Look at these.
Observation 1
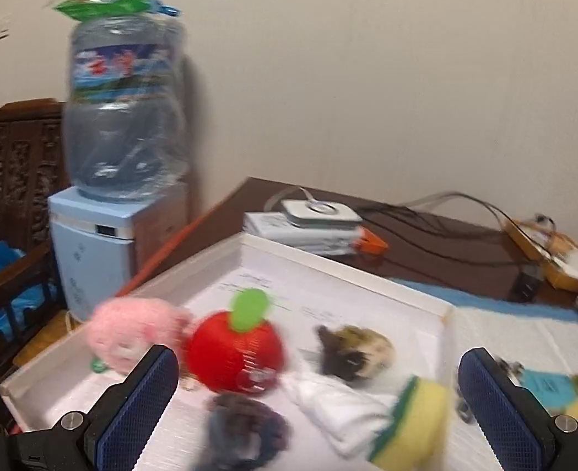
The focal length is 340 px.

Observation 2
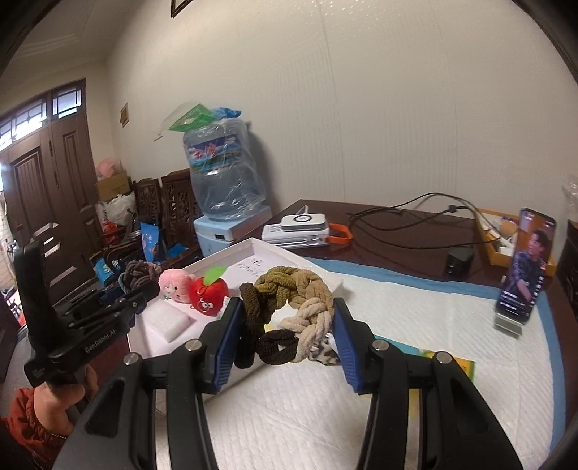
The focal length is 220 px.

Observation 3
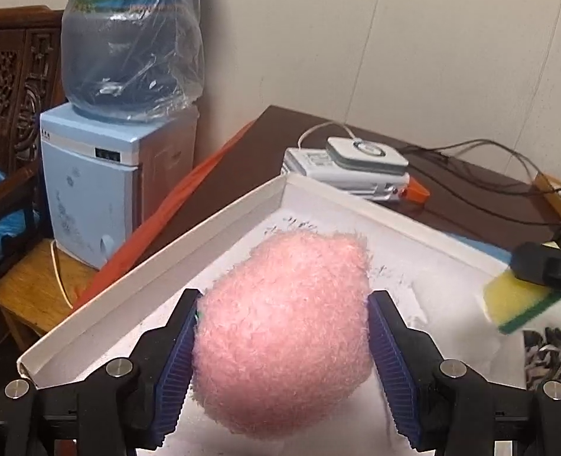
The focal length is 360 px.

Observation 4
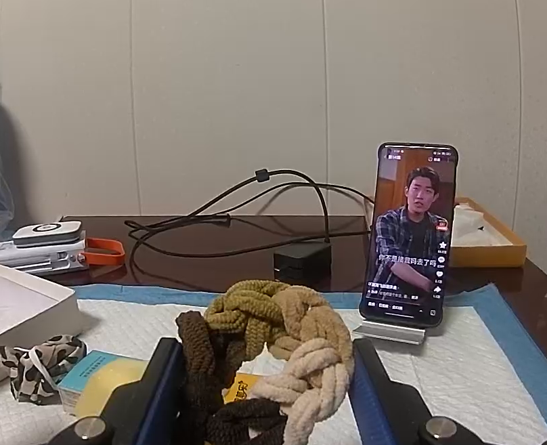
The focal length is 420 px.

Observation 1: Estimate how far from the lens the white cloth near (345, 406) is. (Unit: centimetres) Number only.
18.0
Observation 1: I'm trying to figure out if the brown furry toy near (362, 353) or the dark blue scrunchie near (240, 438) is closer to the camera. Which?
dark blue scrunchie
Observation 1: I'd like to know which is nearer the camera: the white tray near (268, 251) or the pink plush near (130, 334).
pink plush
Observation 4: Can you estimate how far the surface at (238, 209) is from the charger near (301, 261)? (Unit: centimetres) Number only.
40.3
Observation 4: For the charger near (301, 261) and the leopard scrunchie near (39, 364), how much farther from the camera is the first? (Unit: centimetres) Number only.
20.5
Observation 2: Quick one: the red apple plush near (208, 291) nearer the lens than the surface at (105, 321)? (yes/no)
No
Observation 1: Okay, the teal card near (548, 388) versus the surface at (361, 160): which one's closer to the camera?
teal card near (548, 388)
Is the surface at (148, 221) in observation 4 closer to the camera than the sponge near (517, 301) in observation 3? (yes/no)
No
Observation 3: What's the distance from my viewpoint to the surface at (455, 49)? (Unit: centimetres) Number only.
61.7
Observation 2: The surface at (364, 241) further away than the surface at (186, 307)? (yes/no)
Yes
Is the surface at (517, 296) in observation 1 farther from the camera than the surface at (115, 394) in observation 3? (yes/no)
Yes
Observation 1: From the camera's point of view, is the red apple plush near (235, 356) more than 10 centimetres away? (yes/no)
Yes
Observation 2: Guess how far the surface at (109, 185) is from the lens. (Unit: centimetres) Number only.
170.1
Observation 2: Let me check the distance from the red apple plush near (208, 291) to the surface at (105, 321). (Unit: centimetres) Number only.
19.8
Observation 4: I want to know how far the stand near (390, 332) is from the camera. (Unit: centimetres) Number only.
32.6
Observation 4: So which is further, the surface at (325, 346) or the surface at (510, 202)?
surface at (510, 202)
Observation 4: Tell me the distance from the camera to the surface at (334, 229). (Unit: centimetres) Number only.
68.6
